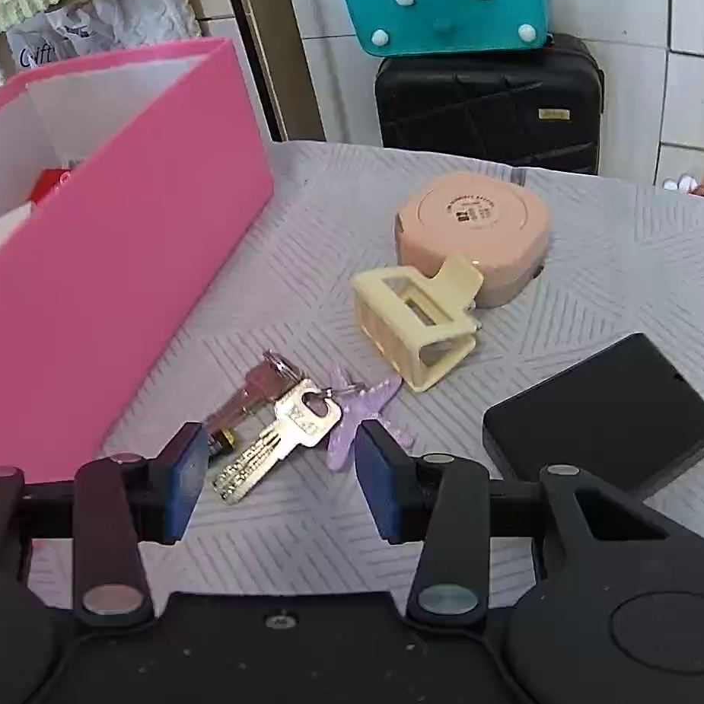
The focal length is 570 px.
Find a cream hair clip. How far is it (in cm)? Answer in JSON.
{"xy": [417, 318], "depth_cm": 22.9}
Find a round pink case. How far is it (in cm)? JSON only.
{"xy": [470, 230], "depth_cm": 26.4}
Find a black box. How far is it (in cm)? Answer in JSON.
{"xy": [603, 417], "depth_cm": 18.7}
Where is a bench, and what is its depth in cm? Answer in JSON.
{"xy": [630, 269], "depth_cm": 25.3}
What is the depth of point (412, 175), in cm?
34.6
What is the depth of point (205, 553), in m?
0.21
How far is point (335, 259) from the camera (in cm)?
31.2
